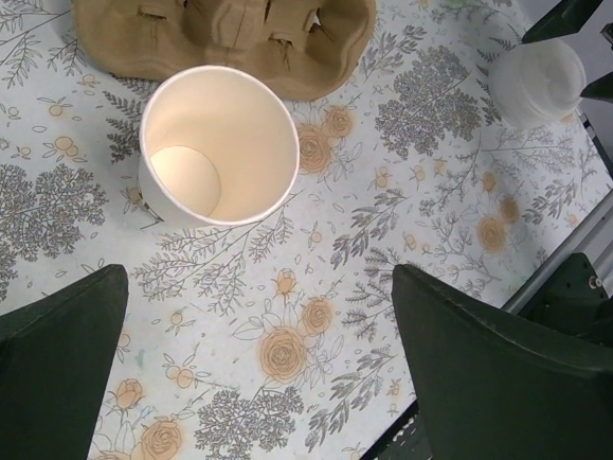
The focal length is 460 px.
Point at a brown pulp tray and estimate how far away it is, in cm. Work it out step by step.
Pixel: (174, 10)
Endpoints: (75, 3), (369, 37)
Apparent size = √((369 − 75)² + (37 − 3)²) = 296 px
Physical size ≈ 21.5 cm
Distance from the camera = focal length × physical size ÷ apparent size = 460 × 21.5 ÷ 296 = 33.4 cm
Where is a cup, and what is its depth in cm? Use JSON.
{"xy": [220, 144], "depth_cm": 32.5}
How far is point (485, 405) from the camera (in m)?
0.087
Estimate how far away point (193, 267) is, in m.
0.337
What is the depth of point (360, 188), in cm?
41.0
